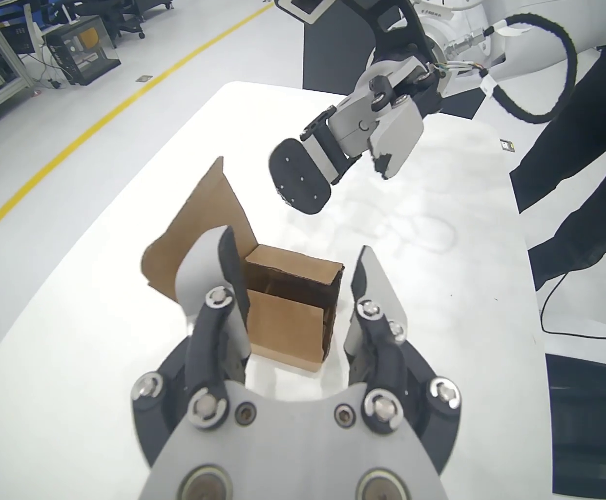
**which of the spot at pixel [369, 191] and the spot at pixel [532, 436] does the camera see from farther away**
spot at pixel [369, 191]

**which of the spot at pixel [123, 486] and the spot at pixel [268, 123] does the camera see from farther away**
spot at pixel [268, 123]

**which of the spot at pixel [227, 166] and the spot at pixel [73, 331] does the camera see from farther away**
spot at pixel [227, 166]

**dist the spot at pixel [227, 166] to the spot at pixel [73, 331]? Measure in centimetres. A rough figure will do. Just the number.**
31

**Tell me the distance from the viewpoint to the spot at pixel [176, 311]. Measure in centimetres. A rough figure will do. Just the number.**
26

